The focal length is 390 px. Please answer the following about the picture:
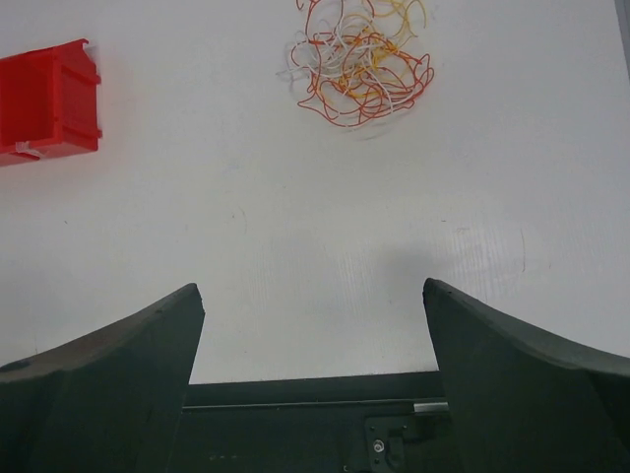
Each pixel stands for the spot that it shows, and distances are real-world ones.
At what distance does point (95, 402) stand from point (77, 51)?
0.679 meters

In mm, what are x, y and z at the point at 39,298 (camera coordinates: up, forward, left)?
(-94, 632, 460)

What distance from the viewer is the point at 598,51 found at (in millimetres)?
438

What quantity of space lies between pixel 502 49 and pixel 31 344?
82.8 centimetres

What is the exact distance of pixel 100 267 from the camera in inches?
23.72

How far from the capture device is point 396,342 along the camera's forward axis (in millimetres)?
485

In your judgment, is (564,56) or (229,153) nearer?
(564,56)

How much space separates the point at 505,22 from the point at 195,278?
52.7 centimetres

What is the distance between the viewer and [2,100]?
0.572 metres

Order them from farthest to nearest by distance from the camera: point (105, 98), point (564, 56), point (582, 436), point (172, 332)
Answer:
1. point (105, 98)
2. point (564, 56)
3. point (172, 332)
4. point (582, 436)

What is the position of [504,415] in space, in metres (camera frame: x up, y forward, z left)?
(-0.039, 0.086, -0.043)

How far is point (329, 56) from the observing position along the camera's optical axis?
51.7 cm

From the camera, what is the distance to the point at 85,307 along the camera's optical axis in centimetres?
60.8

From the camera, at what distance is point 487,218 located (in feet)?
1.515

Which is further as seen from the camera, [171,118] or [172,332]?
[171,118]

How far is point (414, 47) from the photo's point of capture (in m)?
0.489

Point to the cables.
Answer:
(359, 64)

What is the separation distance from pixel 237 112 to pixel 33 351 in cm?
51.9
